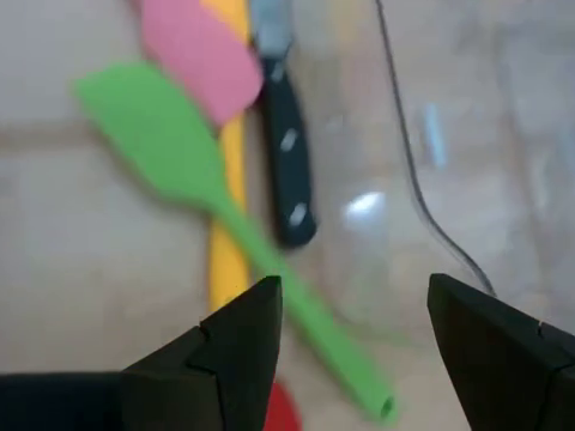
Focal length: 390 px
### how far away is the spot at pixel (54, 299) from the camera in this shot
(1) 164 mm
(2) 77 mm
1

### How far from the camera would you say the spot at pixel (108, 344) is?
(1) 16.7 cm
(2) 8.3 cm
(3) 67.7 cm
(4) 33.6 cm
1

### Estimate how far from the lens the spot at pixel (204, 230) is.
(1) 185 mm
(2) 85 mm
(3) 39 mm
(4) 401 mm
1

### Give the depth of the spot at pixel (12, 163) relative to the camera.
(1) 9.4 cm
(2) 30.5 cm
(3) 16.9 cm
3

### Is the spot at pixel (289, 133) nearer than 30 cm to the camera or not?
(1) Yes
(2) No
1

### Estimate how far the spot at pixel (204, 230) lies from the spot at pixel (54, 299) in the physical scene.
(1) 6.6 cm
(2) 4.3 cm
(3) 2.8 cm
1

